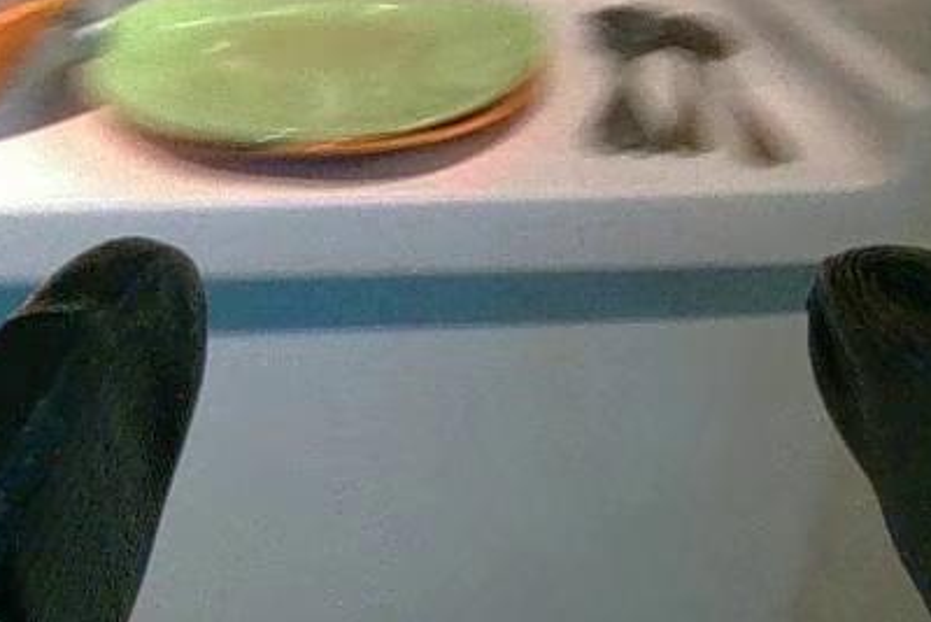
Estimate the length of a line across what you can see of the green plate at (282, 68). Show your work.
Actual size ≈ 21.1 cm
Opposite edges: (87, 68), (536, 68)
Size in the image = 536 − 87 = 449 px
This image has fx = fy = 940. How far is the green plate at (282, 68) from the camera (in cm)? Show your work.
Depth = focal length × actual size ÷ size in the image = 940 × 21.1 ÷ 449 = 44.2 cm
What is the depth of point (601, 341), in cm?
39.4
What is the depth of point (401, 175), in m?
0.376
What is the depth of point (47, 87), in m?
0.462
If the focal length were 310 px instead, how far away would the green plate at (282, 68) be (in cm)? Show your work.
Depth = focal length × actual size ÷ size in the image = 310 × 21.1 ÷ 449 = 14.6 cm
